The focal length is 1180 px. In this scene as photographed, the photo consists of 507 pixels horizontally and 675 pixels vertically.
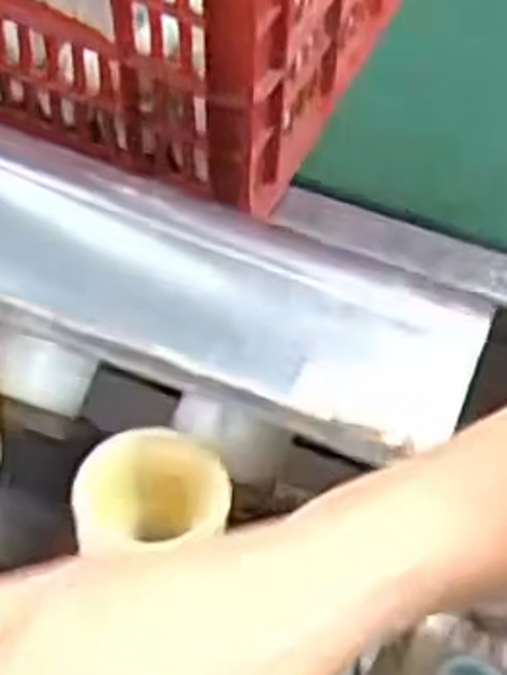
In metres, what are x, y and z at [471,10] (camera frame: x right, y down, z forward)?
(0.165, -0.247, 0.866)

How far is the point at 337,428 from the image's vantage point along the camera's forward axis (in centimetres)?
47.0

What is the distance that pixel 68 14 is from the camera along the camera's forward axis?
67.6 centimetres

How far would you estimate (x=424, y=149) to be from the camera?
800 millimetres

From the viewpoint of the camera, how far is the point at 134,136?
2.424 ft

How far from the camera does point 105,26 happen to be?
26.38 inches

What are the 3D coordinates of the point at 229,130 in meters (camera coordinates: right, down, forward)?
(-0.014, -0.122, 0.684)

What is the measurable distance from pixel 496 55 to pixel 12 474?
503 mm

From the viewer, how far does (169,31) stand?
646 mm

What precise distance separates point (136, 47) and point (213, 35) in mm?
66

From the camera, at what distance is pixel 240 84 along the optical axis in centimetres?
65.1

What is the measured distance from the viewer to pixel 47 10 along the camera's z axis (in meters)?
0.681

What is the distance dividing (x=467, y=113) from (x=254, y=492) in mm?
379

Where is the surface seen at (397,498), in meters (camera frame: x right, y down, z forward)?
(0.044, 0.048, 0.362)

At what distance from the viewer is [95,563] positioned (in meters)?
0.371
